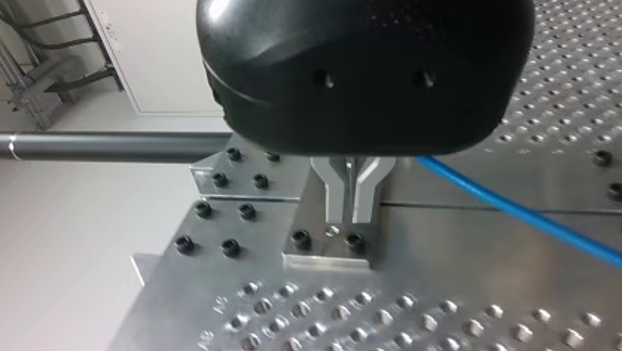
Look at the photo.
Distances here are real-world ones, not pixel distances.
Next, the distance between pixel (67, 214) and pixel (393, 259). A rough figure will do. Around 143 centimetres.
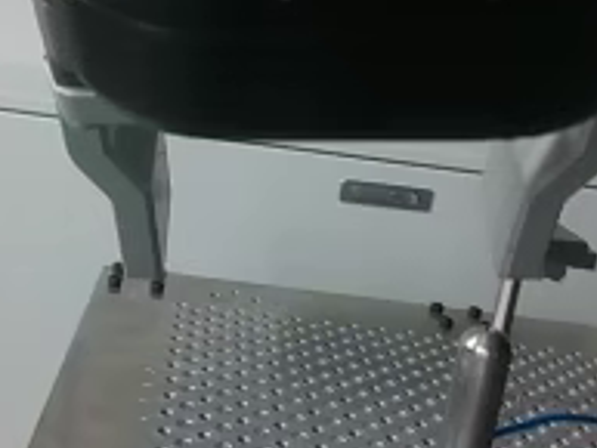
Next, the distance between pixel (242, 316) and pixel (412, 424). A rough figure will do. Around 16 centimetres.
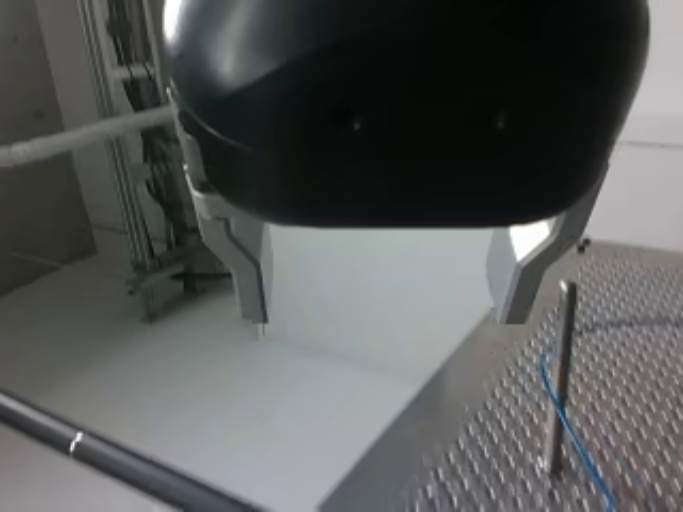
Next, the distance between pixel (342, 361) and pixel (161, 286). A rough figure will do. Around 76 centimetres.
